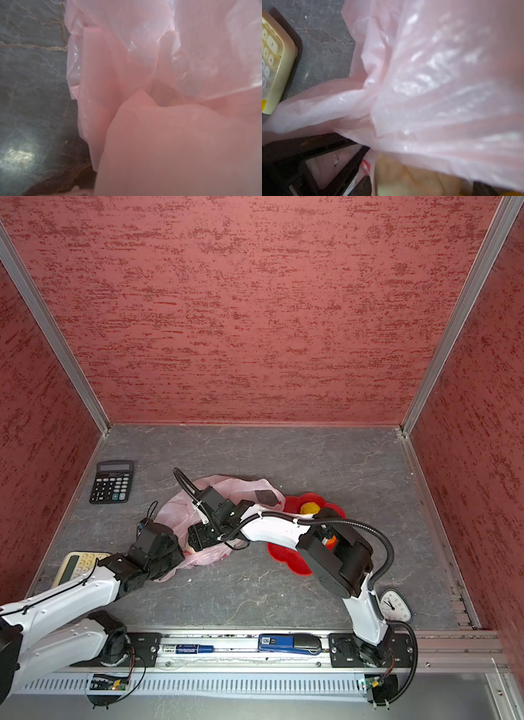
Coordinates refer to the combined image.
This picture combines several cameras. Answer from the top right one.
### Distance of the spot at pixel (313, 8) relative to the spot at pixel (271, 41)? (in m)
0.076 m

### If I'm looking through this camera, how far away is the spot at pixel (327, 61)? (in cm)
22.6 cm

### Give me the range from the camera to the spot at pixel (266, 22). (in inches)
10.8 in

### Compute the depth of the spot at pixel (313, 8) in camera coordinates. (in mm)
245 mm

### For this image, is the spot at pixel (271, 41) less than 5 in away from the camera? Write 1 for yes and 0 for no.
0

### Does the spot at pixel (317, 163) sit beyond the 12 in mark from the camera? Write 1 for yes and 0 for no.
0

